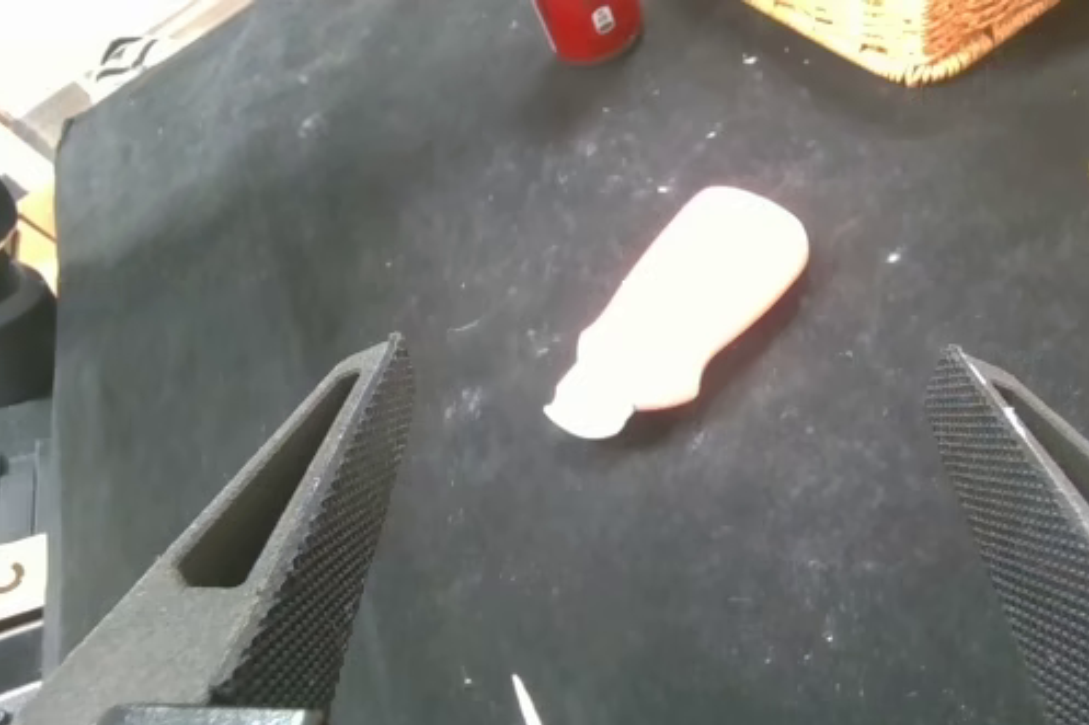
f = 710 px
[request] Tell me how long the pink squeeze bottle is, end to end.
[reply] 12.0 centimeters.
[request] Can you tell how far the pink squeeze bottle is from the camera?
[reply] 27.2 centimeters.
